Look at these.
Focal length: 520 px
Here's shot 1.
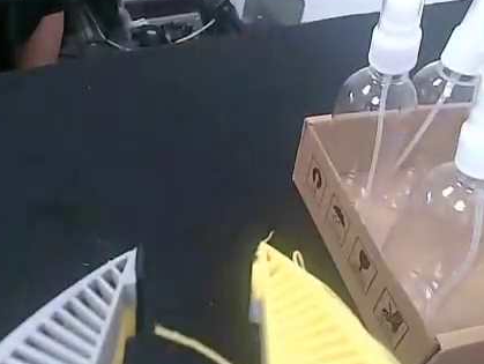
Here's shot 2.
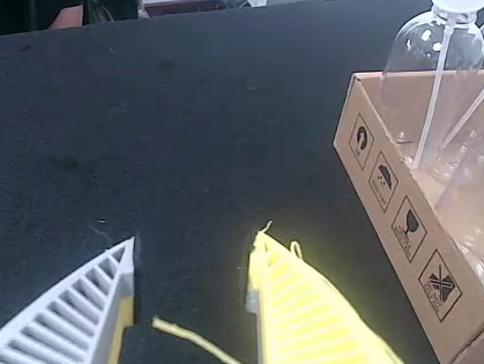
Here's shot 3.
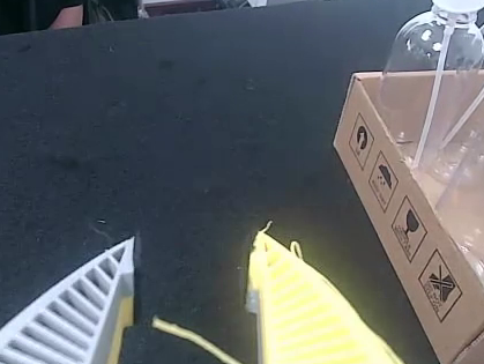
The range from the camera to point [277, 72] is 41 cm.
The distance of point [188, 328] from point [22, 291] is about 8 cm.
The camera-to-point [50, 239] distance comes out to 27 cm.
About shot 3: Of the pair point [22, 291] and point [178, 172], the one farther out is point [178, 172].
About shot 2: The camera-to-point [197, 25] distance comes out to 45 cm.
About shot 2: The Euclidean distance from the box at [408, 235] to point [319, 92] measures 17 cm.
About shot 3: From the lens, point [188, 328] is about 24 cm away.
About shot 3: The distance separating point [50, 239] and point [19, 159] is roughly 7 cm.
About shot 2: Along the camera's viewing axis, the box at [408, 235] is 25 cm out.
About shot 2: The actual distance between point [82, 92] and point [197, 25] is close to 14 cm.
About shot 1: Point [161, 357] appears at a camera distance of 24 cm.
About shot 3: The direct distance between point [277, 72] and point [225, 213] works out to 16 cm.
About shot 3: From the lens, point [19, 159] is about 31 cm away.
